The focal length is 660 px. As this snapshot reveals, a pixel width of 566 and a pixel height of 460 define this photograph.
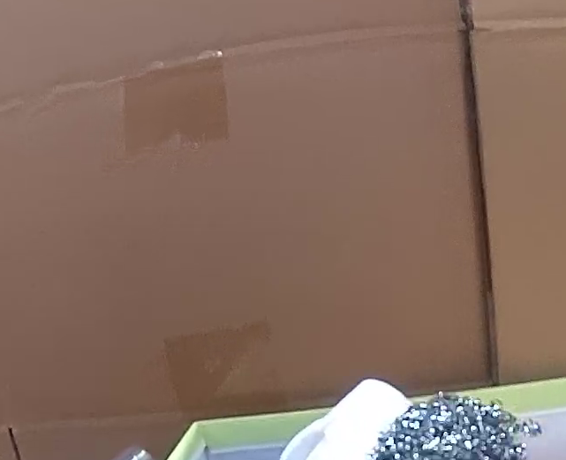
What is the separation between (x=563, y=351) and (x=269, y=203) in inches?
7.48

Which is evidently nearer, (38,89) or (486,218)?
(486,218)

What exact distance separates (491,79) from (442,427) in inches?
10.05

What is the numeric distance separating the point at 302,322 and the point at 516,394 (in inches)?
5.12

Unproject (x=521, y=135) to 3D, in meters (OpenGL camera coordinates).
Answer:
(0.128, 0.054, -0.340)

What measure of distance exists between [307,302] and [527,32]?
198 millimetres

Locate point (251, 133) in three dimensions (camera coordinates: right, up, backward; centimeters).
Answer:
(-1.9, 5.5, -37.6)

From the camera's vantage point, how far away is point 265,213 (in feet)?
1.25

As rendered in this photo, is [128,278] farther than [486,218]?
Yes

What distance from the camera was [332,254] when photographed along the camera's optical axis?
0.38 meters

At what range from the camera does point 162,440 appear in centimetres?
40.6

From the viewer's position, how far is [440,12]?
0.35 meters

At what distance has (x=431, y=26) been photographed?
1.154 feet

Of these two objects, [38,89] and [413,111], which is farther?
[38,89]

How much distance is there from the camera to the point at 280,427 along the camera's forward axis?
1.194 feet

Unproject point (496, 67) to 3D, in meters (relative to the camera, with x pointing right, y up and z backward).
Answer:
(0.113, 0.092, -0.340)

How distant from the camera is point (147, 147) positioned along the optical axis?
1.273 feet

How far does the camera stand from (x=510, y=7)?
1.101 ft

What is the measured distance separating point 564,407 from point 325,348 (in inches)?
5.64

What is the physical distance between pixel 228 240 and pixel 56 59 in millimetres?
164

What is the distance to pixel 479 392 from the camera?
342 mm
